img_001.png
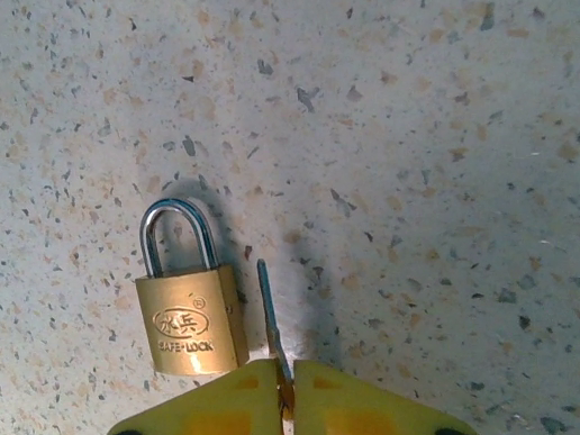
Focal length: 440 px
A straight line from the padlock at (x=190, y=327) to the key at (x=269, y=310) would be 1.9 cm long.
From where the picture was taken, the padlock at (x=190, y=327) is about 10.1 cm away.
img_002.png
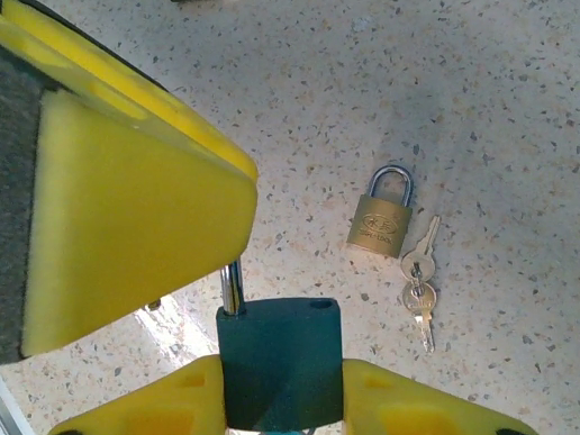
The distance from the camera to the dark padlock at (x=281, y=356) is 8.4 cm.
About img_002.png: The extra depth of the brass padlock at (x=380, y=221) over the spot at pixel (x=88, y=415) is 13.2 cm.
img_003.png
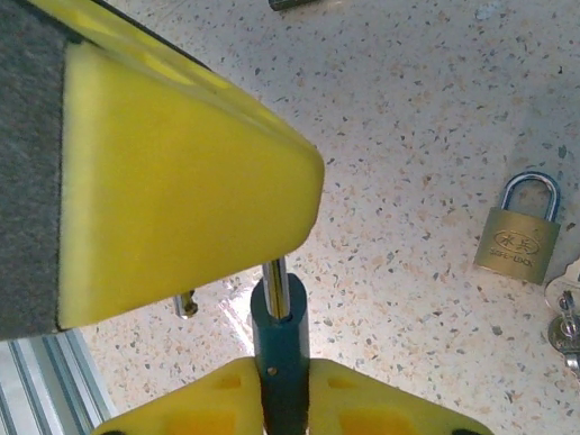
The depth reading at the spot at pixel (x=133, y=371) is 24.9 cm.
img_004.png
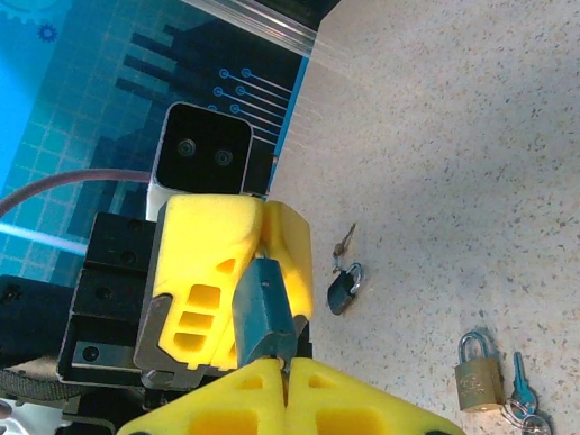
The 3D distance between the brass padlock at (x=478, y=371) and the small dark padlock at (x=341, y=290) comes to 17.2 cm.
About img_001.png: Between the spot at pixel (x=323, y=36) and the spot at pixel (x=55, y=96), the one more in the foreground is the spot at pixel (x=323, y=36).
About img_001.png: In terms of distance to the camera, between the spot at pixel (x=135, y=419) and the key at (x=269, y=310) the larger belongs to the key at (x=269, y=310).
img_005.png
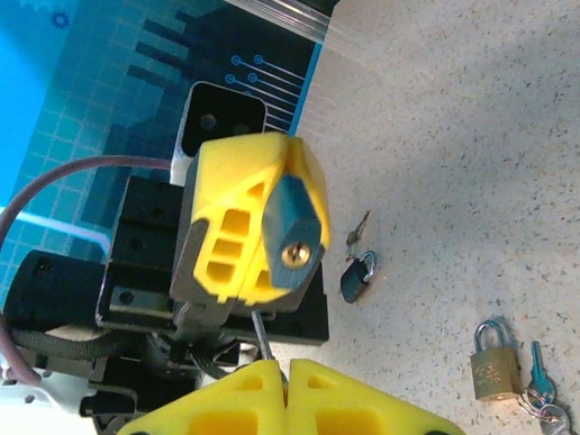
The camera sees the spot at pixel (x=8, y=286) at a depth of 69.3 cm.
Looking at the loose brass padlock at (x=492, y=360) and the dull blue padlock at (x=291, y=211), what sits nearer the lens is the dull blue padlock.
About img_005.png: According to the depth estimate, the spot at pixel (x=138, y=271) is 19.1 cm from the camera.
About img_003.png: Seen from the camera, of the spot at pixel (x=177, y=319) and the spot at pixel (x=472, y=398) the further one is the spot at pixel (x=177, y=319).
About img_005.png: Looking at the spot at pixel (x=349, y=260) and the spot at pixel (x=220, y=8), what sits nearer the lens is the spot at pixel (x=349, y=260).
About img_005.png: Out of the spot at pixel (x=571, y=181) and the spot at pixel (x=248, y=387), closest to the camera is the spot at pixel (x=248, y=387).
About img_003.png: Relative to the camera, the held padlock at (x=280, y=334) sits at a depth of 8.3 cm.
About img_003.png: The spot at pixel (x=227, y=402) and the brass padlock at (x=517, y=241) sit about 13.5 cm from each other.
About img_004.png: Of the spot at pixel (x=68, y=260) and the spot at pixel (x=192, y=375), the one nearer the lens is the spot at pixel (x=192, y=375).
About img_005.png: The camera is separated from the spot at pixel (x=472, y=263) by 28.5 cm.
